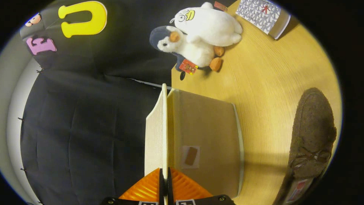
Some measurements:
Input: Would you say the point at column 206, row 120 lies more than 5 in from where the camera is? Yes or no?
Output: Yes.
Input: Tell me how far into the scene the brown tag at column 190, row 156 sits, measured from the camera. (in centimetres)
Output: Roughly 15.6 cm.
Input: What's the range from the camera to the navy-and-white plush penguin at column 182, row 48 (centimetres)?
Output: Roughly 32.2 cm.
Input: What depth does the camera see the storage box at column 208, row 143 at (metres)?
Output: Roughly 0.182 m.
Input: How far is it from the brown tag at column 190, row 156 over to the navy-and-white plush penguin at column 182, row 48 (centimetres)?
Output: Roughly 31.1 cm.
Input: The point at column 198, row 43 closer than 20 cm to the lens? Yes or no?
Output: No.
